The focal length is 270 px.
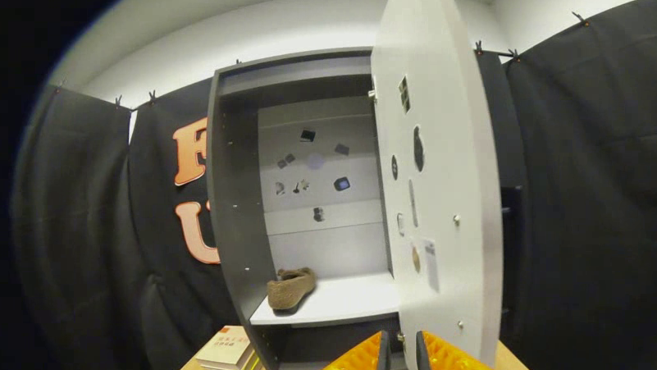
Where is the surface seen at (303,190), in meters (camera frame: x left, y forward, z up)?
(0.075, 0.781, -0.018)

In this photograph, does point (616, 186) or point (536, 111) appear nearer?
point (616, 186)

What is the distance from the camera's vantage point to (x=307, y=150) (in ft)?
2.63

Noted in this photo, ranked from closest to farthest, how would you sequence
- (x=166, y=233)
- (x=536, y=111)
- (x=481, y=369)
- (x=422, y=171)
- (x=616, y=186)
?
1. (x=481, y=369)
2. (x=422, y=171)
3. (x=616, y=186)
4. (x=536, y=111)
5. (x=166, y=233)

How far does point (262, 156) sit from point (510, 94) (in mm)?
1045

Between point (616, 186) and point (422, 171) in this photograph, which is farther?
point (616, 186)

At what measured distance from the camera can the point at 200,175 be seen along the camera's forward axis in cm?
98.0

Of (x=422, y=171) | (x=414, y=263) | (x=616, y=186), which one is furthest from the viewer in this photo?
(x=616, y=186)

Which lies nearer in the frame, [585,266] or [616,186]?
[616,186]

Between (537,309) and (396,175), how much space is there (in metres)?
1.07

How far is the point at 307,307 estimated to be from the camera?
52.3 centimetres

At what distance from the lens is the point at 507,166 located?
2.945ft

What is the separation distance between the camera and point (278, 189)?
0.79m

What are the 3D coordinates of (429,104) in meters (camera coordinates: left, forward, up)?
(-0.082, 0.211, 0.082)

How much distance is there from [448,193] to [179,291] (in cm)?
116.8

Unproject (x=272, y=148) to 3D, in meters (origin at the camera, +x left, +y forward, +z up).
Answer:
(0.173, 0.805, 0.127)

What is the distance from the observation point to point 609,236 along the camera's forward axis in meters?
0.49

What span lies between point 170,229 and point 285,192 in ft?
1.98

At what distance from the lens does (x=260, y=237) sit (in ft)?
2.31

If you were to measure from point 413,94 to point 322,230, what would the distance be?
0.57 meters

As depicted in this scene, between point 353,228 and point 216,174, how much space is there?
421mm

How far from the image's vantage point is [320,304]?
0.53 m

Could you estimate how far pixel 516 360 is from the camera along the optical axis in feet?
1.31
